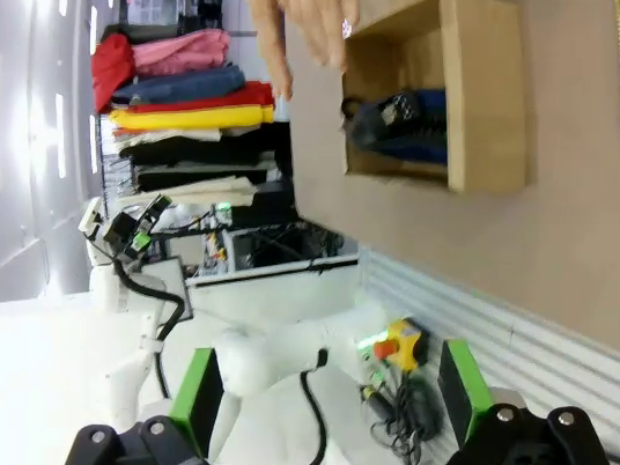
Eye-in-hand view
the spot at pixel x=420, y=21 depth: 422 mm
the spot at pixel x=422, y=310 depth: 803 mm
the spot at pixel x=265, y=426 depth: 1227 mm
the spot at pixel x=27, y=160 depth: 3469 mm
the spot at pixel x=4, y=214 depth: 2856 mm
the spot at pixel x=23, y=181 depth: 3364 mm
